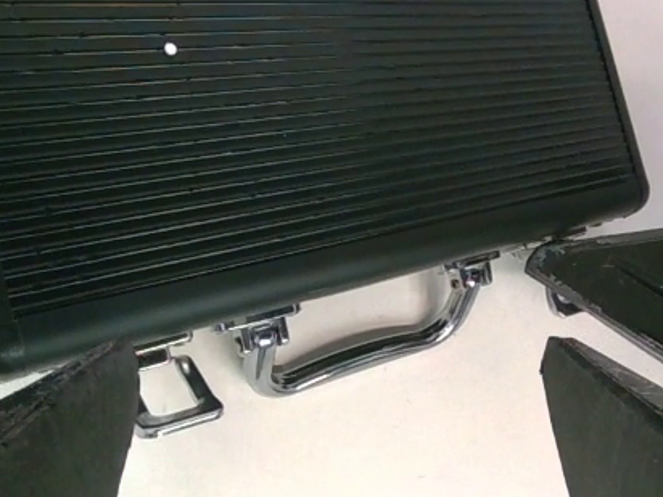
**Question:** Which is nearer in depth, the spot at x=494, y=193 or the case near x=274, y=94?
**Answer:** the case near x=274, y=94

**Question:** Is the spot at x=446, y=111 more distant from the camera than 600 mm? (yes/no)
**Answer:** no

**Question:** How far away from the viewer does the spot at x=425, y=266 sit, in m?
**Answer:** 0.263 m

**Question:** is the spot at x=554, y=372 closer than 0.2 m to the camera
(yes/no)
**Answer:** yes

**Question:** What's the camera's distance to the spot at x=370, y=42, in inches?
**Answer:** 10.4 in

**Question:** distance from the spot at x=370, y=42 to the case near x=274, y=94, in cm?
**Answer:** 4.9 cm

